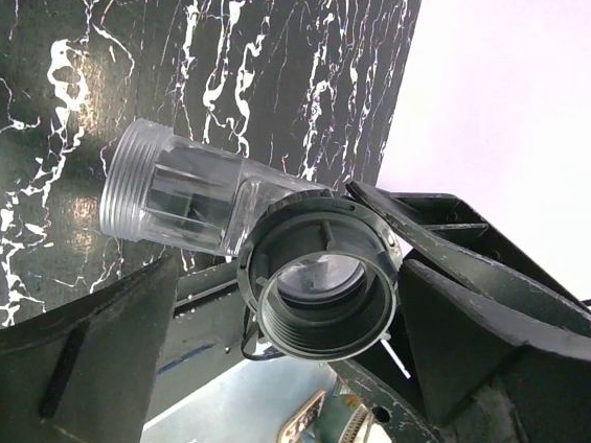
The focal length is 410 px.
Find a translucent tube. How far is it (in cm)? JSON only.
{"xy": [177, 191], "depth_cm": 18.0}
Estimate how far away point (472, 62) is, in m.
0.68
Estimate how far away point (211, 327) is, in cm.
47.1
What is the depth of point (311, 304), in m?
0.18
